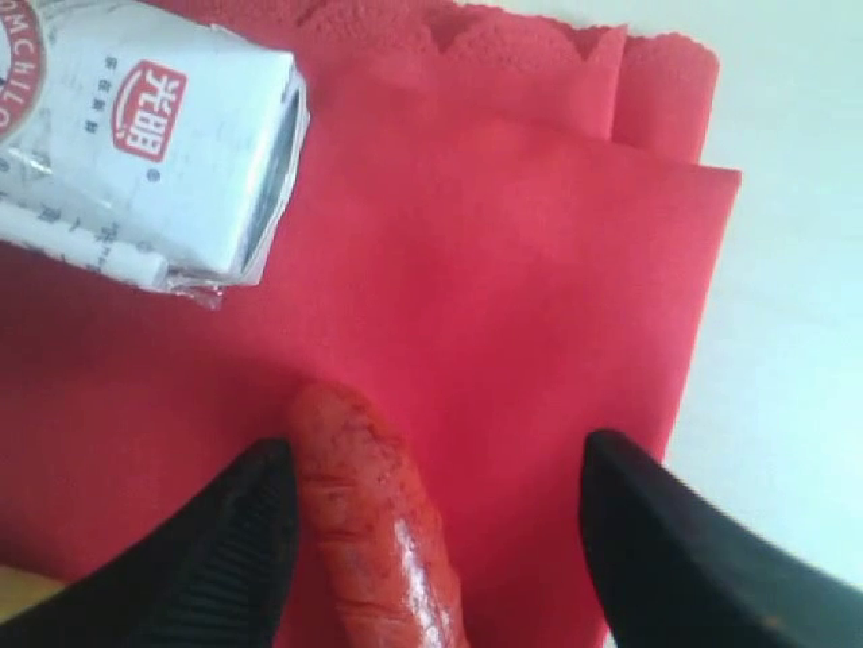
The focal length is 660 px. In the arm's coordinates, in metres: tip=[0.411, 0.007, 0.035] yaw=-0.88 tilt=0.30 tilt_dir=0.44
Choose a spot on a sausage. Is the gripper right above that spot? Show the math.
Sausage: at (371, 527)
Where the gripper would land: (419, 422)
Gap right in the image ≈ -0.011 m
Gap up in the image ≈ -0.017 m
Image right, in the arm's axes = (cos(yaw), sin(yaw)) = (cos(-0.88), sin(-0.88)) = (0.637, -0.771)
Image up, in the arm's axes = (-sin(yaw), cos(yaw)) = (0.771, 0.637)
Move = gap right · image right + gap up · image up = -0.011 · (0.637, -0.771) + (-0.017) · (0.771, 0.637) = (-0.020, -0.002) m
New position = tip + move = (0.411, 0.007) + (-0.020, -0.002) = (0.391, 0.005) m
Distance to move = √((-0.020)² + (-0.002)²) = 0.02010 m
Lined up (within 0.02 m)? 0.02010 ≥ 0.02, so no
